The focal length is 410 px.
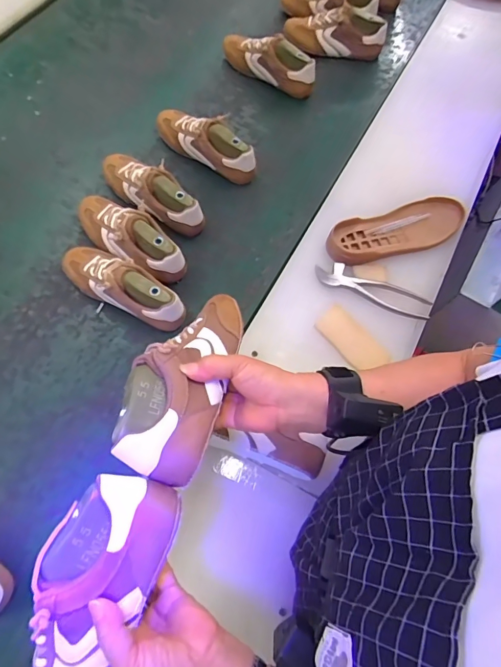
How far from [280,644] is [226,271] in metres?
0.556

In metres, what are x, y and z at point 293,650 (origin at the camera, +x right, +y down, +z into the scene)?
(0.033, 0.242, 0.312)

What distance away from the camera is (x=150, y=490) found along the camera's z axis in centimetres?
35.0

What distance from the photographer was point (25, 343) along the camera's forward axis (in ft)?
2.227

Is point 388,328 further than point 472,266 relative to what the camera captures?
No

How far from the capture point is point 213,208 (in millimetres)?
808

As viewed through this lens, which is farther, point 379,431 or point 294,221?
point 294,221

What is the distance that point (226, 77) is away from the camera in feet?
3.179

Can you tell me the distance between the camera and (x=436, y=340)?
0.818m

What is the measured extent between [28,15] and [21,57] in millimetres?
177

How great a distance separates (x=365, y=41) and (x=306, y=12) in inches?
7.56

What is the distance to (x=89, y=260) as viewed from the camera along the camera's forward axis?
697 mm

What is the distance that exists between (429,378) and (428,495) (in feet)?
0.591

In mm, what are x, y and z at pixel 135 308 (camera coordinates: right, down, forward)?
(-187, -40, 664)

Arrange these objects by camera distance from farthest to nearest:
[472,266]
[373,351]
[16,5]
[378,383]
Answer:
[16,5], [472,266], [373,351], [378,383]

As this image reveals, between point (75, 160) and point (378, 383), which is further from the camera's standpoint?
point (75, 160)

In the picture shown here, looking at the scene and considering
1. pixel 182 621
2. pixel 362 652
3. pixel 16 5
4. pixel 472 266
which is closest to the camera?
pixel 362 652

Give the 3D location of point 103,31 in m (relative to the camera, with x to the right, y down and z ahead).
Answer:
(-0.367, -0.754, 1.023)

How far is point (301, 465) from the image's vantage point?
50.8 centimetres

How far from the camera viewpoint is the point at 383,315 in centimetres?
66.2

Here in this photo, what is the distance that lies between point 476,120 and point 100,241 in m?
0.871

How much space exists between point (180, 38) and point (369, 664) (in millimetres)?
1243

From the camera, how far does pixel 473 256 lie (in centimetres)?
86.0
